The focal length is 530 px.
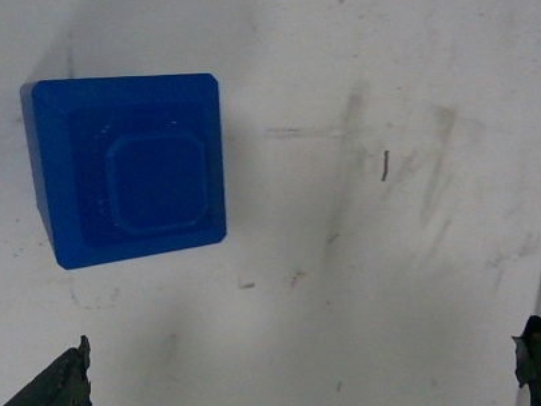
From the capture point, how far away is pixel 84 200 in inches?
4.76

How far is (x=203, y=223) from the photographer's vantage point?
13.4 centimetres

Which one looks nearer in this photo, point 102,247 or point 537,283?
point 102,247

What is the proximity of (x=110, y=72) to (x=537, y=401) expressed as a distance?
165 mm

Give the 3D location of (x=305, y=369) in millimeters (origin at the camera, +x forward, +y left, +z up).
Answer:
(264, -17, -84)

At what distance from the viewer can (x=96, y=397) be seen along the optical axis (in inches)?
8.39

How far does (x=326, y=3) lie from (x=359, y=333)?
161 millimetres

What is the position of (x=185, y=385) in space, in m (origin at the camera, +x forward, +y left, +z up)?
(0.232, 0.038, -0.082)

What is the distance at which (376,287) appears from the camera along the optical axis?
0.275 metres

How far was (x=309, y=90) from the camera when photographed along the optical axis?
233 millimetres

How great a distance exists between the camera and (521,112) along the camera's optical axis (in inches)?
11.74

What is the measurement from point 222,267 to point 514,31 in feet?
0.637

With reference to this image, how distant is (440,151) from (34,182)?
194mm

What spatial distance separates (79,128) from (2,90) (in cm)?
7.8

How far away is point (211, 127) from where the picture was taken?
0.132 metres

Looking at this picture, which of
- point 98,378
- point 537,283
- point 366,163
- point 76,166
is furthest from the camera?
point 537,283

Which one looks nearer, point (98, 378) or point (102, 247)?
point (102, 247)

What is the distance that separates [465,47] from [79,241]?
0.722 ft

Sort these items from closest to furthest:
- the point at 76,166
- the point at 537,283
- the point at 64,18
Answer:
the point at 76,166, the point at 64,18, the point at 537,283

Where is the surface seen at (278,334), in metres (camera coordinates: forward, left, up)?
(0.252, -0.004, -0.063)

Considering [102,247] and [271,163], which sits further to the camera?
[271,163]

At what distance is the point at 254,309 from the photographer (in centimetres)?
24.2

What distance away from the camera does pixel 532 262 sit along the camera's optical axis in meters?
0.331
